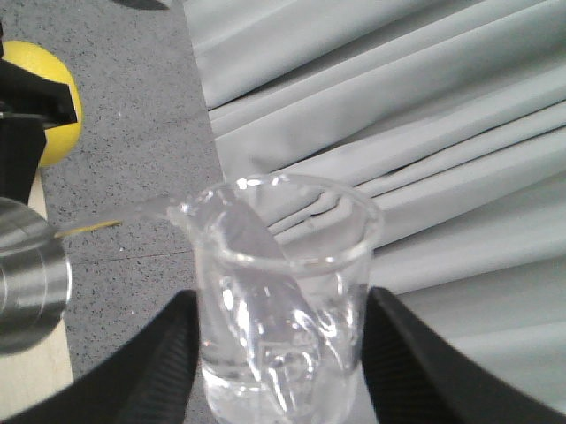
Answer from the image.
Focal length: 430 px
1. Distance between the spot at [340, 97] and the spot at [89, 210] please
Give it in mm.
337
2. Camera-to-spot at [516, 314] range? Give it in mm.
507
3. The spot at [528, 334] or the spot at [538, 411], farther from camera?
spot at [528, 334]
